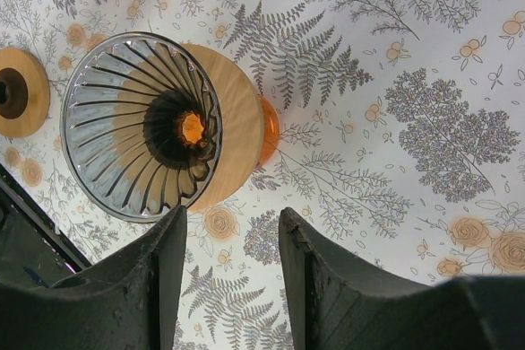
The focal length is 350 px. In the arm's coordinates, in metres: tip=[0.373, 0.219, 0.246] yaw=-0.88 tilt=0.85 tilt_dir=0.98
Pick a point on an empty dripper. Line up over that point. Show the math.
Empty dripper: pixel (135, 127)
Where the gripper would land: (302, 173)
Gap right in the picture ≈ -0.101 m
Gap up in the picture ≈ 0.043 m
Picture right, in the arm's axes = (cos(yaw), sin(yaw)) = (cos(-0.88), sin(-0.88)) = (0.637, -0.771)
Picture up, in the arm's axes = (-sin(yaw), cos(yaw)) = (0.771, 0.637)
Move = gap right × picture right + gap up × picture up = -0.101 × (0.637, -0.771) + 0.043 × (0.771, 0.637) = (-0.031, 0.105) m
Target = tip + move = (0.373, 0.219) + (-0.031, 0.105) = (0.342, 0.324) m
Length of the move = √((-0.031)² + 0.105²) = 0.109 m
Lined up before moving (within 0.02 m)? 0.109 ≥ 0.02, so no
